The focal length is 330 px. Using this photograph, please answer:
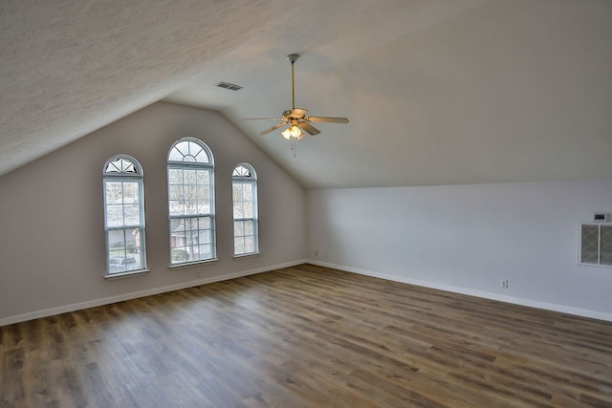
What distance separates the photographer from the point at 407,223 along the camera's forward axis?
249 inches

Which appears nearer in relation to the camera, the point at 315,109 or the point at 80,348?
the point at 80,348

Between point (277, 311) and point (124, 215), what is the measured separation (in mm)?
2988

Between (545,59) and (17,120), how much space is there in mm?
4310

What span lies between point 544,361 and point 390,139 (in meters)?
3.32

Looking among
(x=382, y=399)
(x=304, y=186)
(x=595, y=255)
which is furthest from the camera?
(x=304, y=186)

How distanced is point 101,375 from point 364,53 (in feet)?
14.3

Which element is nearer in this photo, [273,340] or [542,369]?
[542,369]

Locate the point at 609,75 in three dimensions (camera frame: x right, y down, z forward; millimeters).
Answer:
(2795, -1180, 3062)

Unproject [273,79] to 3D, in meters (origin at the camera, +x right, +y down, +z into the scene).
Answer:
(-0.46, -1.79, 4.79)

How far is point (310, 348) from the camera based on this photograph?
3.66 meters

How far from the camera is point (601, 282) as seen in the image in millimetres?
4309

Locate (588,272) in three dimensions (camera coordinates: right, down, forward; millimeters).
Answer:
(3736, 910, 4398)

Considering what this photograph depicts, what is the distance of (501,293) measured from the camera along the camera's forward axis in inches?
203

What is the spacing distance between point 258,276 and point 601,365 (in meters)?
5.39

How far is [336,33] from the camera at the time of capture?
3408mm

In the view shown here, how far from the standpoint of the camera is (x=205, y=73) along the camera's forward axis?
4.36m

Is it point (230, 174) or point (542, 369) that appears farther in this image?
point (230, 174)

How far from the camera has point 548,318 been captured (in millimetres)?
4367

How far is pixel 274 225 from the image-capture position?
761 centimetres

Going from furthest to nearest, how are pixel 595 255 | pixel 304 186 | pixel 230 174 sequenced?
pixel 304 186
pixel 230 174
pixel 595 255

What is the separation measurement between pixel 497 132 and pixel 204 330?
14.6 feet

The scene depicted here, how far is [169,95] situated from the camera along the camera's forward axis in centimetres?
532
